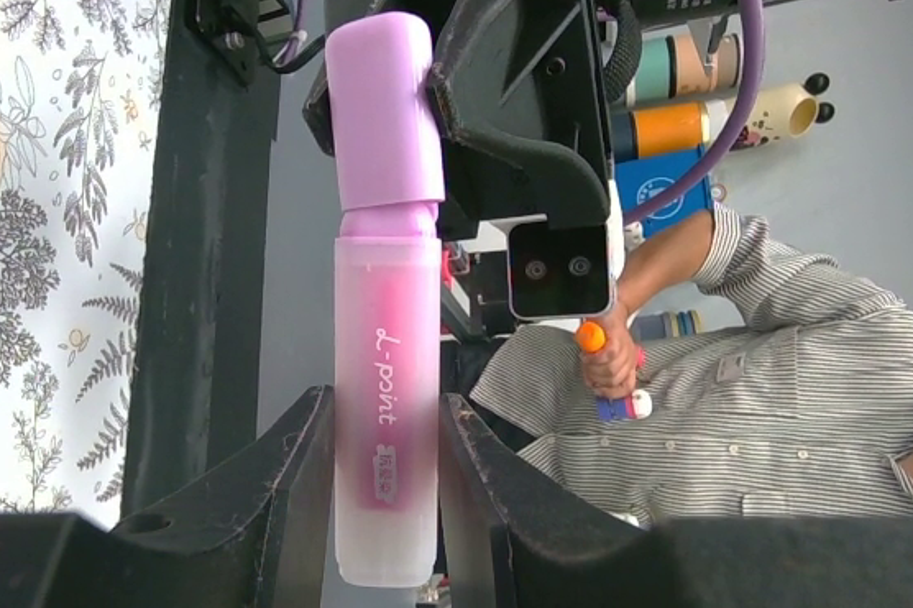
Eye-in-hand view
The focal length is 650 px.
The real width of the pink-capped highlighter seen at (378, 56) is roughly 0.9 inches.
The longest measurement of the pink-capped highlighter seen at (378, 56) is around 4.9 inches.
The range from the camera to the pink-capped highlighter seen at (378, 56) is 5.3 inches.
